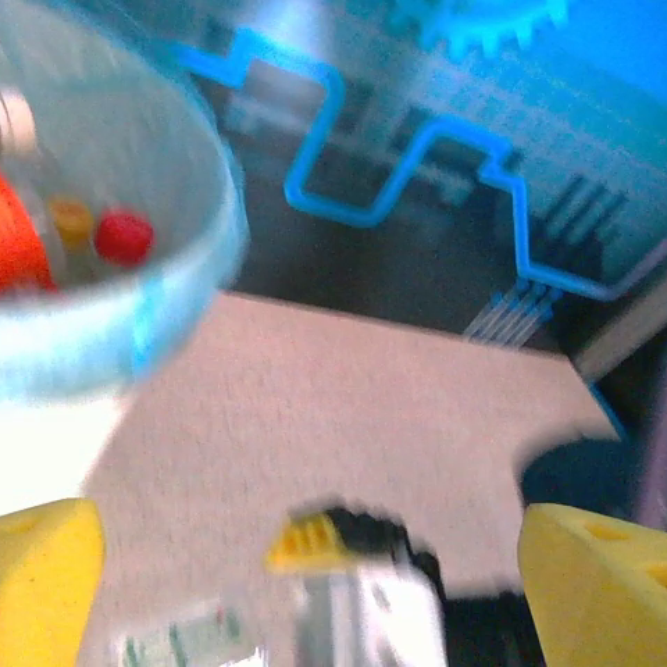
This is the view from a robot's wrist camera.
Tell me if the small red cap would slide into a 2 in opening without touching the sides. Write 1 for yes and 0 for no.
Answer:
1
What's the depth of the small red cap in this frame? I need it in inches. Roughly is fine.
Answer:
11
